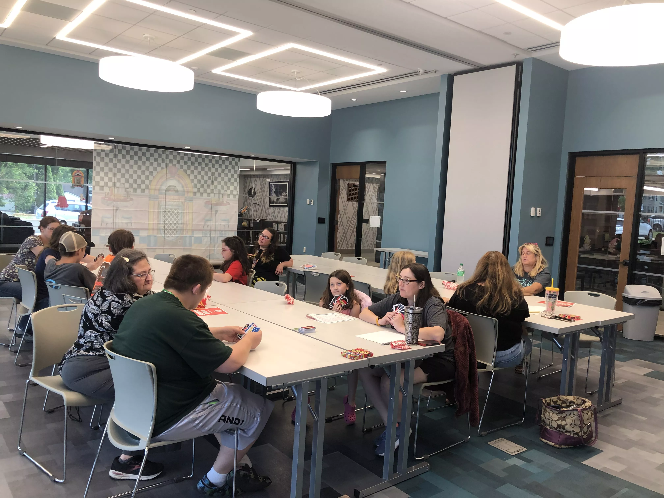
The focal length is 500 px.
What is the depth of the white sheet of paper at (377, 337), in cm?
281.2
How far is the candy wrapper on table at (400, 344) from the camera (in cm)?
260.2
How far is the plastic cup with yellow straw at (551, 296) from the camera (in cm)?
358.8
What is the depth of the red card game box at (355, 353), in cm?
238.7
